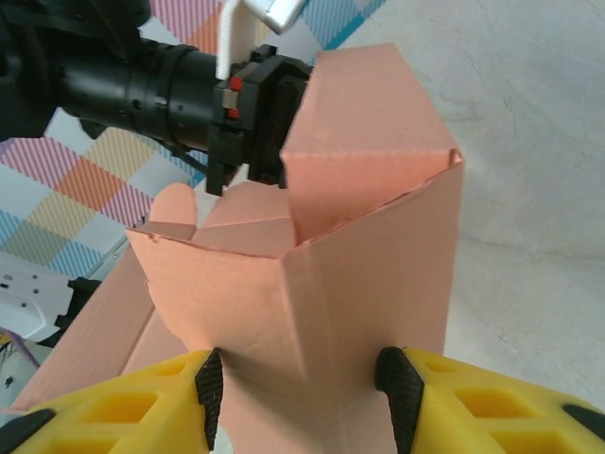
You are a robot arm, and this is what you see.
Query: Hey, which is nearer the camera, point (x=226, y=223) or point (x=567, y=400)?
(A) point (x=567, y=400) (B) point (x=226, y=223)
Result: A
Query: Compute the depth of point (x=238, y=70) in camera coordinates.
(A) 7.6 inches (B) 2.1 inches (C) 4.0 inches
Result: A
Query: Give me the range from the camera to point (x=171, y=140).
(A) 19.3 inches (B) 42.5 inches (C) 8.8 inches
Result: C
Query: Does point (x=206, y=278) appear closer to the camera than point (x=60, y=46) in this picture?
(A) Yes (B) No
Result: A
